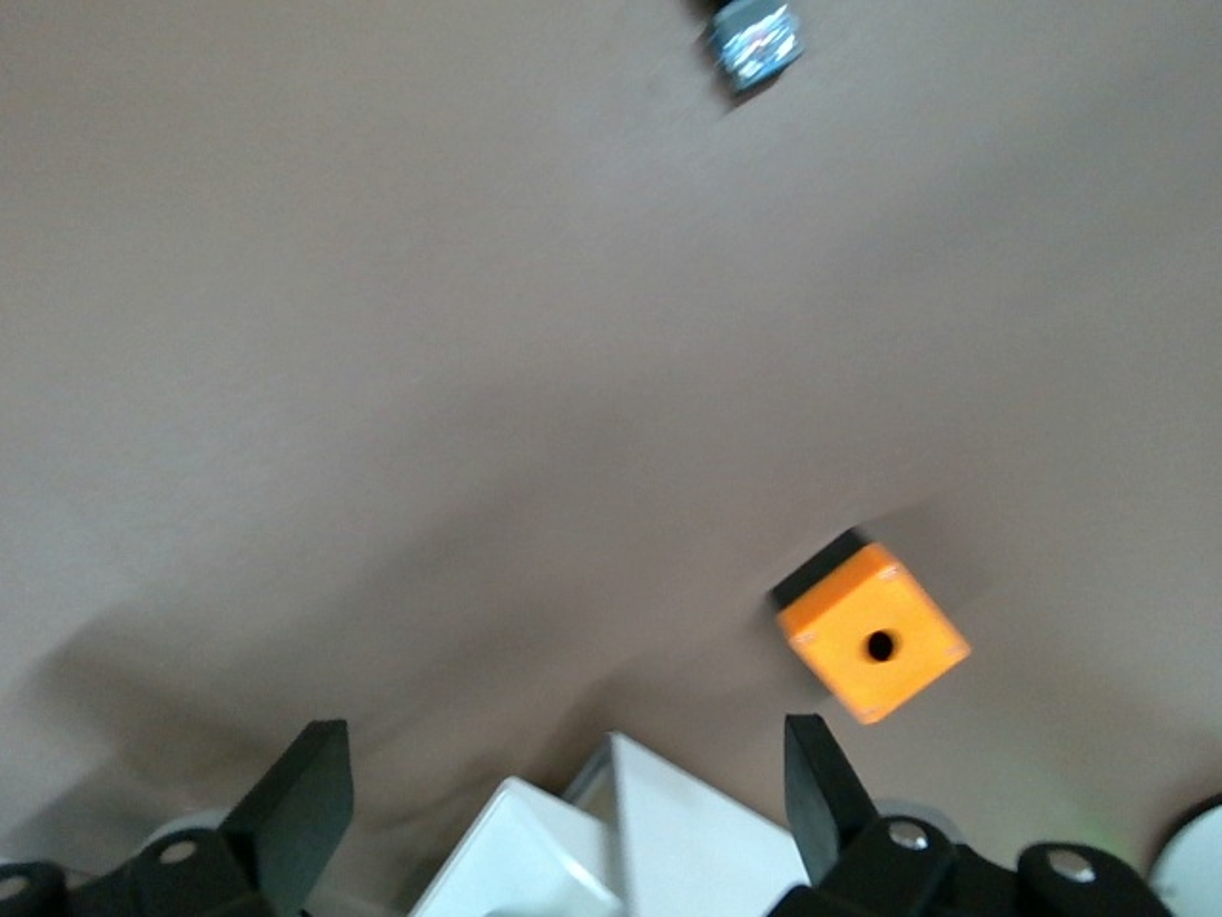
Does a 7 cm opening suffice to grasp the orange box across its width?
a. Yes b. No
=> b. No
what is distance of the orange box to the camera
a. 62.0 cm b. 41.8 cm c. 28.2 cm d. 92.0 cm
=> b. 41.8 cm
